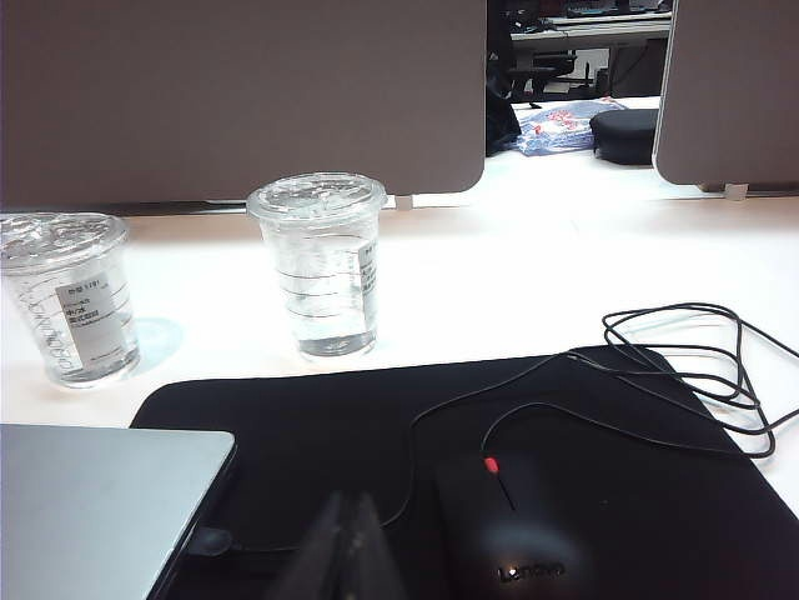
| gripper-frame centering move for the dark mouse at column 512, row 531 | right by 5.3 cm; down by 13.4 cm |
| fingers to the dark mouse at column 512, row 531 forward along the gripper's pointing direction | 9.7 cm |
